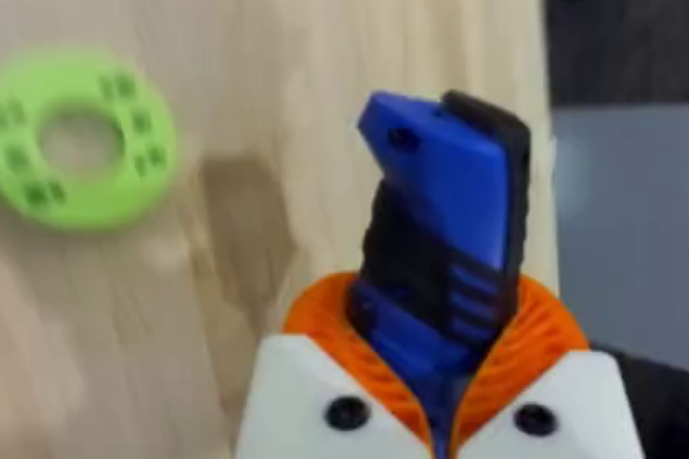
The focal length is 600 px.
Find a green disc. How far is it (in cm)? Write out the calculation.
Position in the image: (56, 83)
Endpoints: (73, 51), (73, 227)
Size in pixels = 227 - 51 = 176 px
True size ≈ 8.5 cm
Distance = focal length × true size / size in pixels = 600 × 8.5 / 176 = 29.0 cm
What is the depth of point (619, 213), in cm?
149.9
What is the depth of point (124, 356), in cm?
34.0
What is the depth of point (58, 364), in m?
0.320
